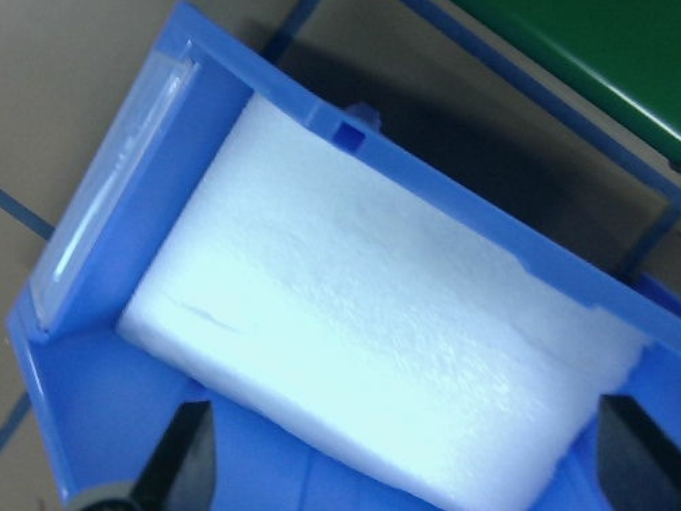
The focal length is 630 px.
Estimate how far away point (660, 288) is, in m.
0.35
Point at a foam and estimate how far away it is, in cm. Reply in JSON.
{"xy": [308, 288], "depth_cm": 34.8}
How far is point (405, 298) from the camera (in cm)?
34.6
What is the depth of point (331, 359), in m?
0.35
